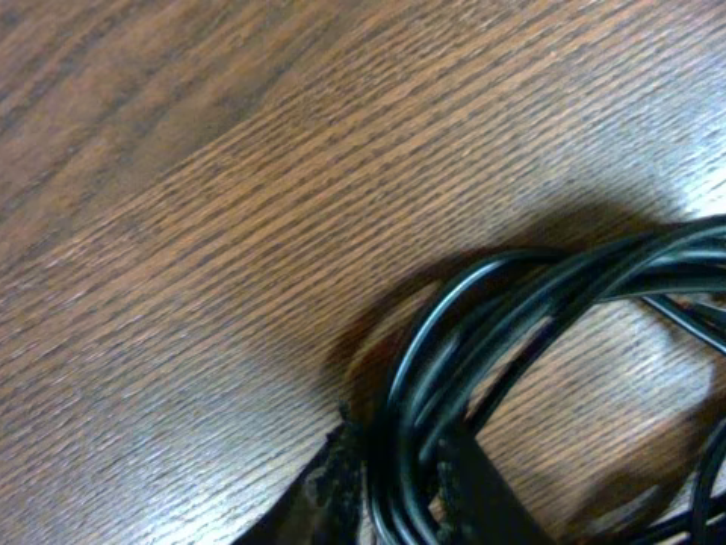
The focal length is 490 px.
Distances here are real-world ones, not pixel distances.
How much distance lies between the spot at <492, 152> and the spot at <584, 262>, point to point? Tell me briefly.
Best guess: 1 inch.

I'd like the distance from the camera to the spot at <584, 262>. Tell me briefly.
Roughly 3 inches from the viewpoint.

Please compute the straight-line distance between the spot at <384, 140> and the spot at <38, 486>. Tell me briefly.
Somewhere around 4 inches.

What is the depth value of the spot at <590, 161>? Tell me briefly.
Roughly 3 inches.

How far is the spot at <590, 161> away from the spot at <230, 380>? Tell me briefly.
roughly 3 inches

